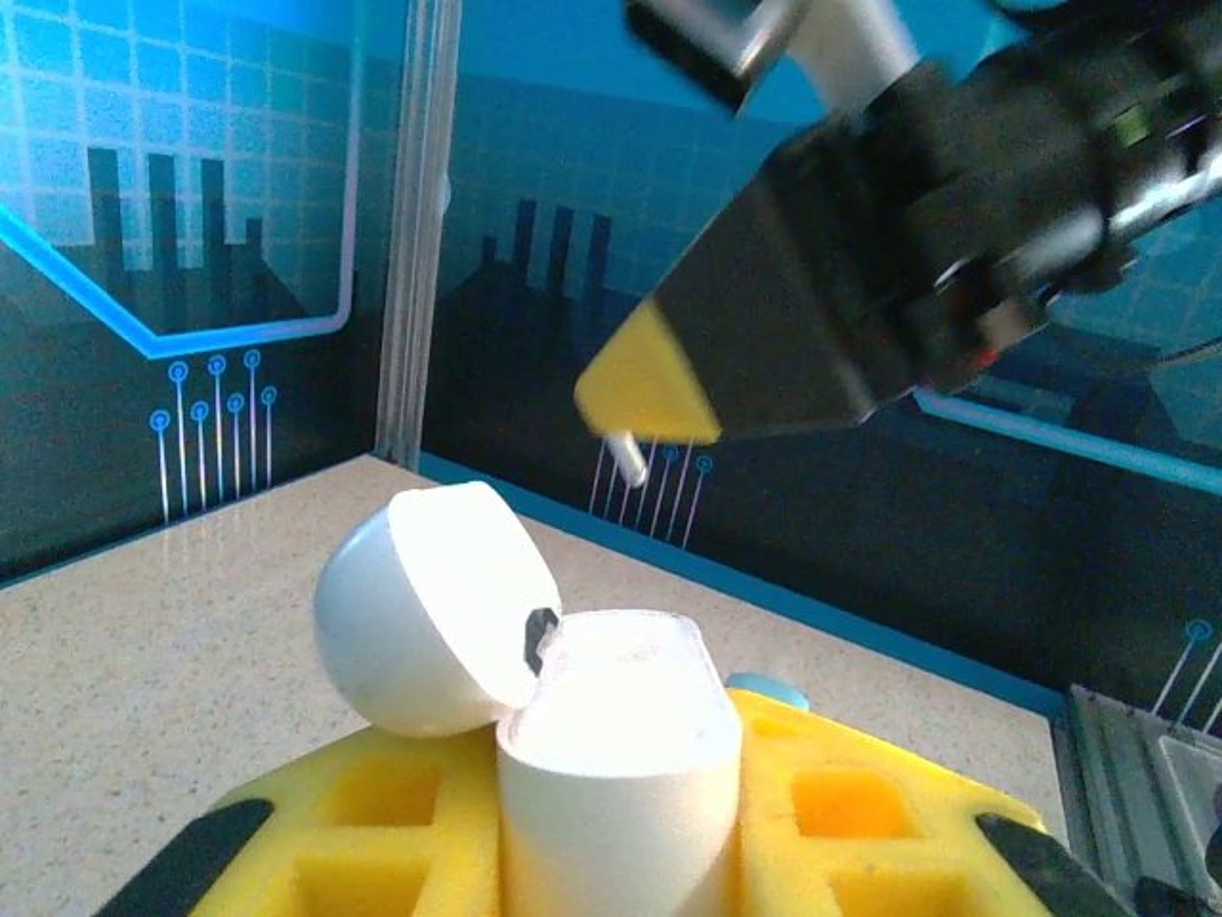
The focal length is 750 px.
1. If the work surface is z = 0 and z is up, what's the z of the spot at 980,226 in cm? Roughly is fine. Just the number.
34
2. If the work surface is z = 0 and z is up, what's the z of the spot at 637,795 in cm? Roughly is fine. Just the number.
30
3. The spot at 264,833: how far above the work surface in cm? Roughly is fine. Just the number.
29
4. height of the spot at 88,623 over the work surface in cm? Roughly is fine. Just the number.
0
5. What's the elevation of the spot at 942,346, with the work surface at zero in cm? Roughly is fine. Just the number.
32
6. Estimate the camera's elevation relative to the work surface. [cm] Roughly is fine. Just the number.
34
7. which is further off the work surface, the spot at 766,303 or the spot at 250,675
spot at 766,303
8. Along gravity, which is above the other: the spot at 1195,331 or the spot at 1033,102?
spot at 1033,102
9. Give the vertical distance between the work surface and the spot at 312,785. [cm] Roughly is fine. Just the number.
29
